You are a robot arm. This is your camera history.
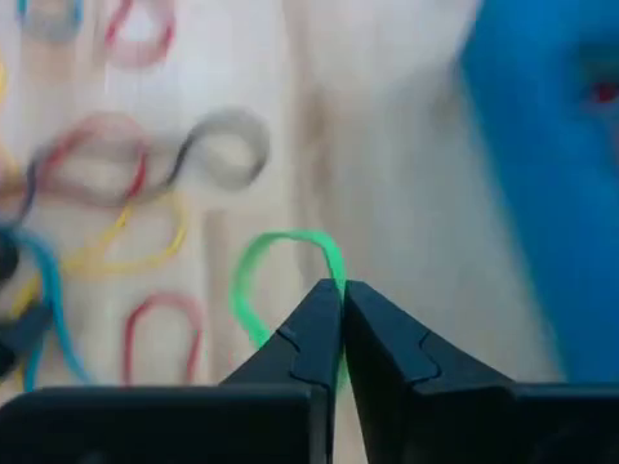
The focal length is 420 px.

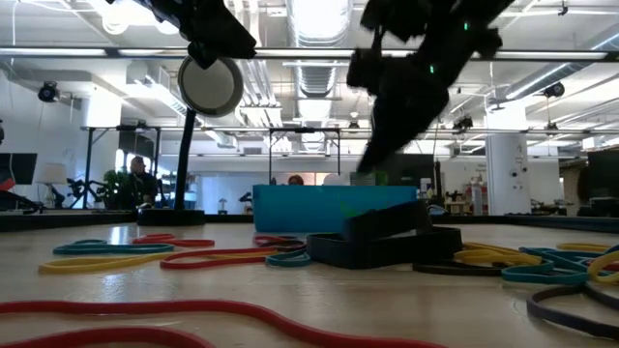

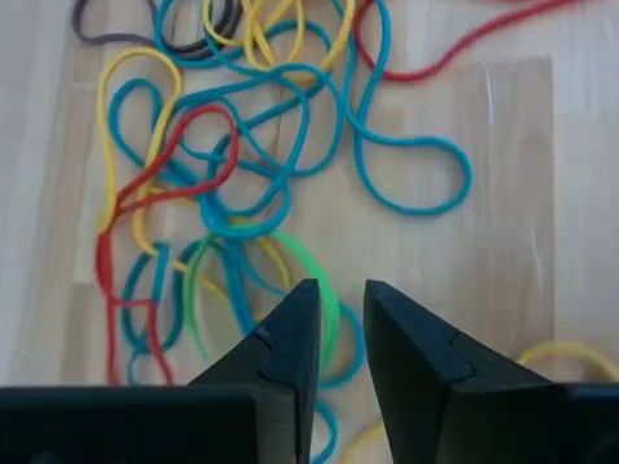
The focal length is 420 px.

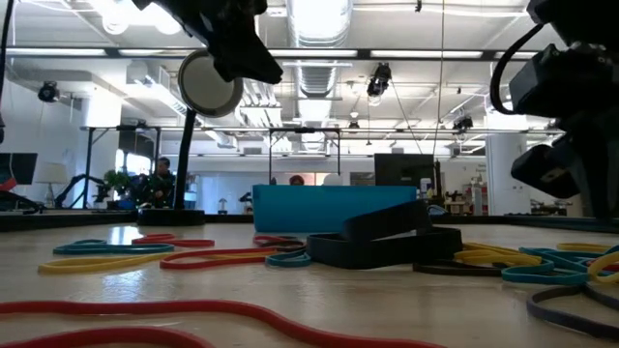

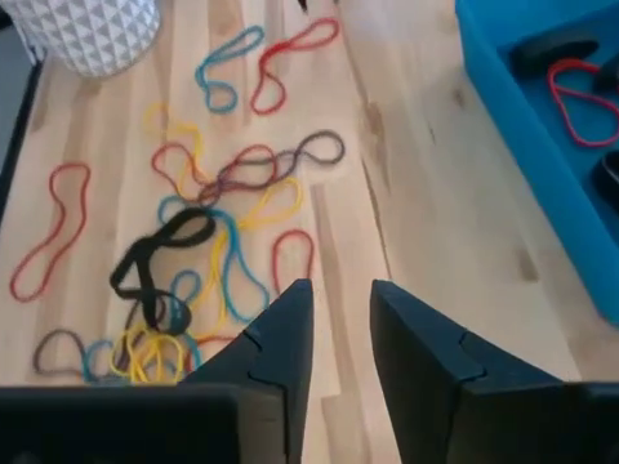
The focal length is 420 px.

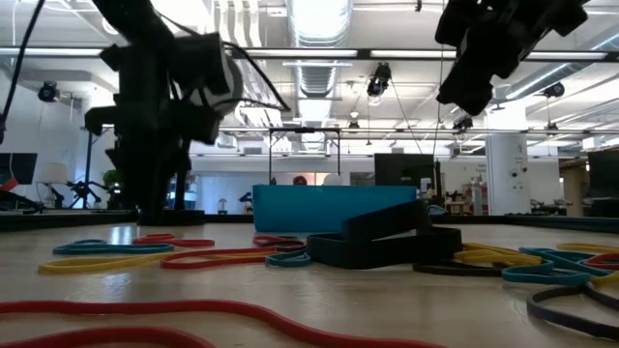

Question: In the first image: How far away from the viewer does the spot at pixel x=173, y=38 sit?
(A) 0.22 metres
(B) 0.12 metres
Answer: (A) 0.22 metres

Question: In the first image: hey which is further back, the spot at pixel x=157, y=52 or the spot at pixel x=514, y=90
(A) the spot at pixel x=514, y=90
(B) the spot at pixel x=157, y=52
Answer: (B) the spot at pixel x=157, y=52

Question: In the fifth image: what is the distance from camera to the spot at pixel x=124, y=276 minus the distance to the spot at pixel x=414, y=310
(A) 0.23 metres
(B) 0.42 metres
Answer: (A) 0.23 metres

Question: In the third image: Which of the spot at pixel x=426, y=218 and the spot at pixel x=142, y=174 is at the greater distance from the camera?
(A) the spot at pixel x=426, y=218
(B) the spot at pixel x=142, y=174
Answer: (B) the spot at pixel x=142, y=174

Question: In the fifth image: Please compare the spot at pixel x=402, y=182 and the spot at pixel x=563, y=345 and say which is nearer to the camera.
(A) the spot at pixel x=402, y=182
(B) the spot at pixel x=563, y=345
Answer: (B) the spot at pixel x=563, y=345

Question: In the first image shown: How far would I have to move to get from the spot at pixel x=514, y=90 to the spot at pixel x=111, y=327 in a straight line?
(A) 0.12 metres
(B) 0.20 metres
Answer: (B) 0.20 metres

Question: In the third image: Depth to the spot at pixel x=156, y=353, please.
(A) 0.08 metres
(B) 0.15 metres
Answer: (B) 0.15 metres

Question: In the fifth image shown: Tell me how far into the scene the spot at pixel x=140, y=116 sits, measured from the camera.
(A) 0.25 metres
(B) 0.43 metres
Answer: (B) 0.43 metres

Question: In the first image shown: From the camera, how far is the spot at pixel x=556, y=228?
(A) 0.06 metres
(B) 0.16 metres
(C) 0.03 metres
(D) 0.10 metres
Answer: (B) 0.16 metres

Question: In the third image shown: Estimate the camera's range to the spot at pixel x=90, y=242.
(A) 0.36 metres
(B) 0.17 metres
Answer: (B) 0.17 metres

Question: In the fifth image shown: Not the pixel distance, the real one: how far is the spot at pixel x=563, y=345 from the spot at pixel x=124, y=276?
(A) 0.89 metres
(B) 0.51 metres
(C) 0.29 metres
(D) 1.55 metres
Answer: (C) 0.29 metres

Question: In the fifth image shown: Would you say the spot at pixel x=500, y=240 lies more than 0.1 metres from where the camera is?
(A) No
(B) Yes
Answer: (B) Yes

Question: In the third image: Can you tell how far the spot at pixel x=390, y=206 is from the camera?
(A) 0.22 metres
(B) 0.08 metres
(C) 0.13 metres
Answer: (C) 0.13 metres

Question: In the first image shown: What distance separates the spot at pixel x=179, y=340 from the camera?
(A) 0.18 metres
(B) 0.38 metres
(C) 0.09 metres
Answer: (A) 0.18 metres

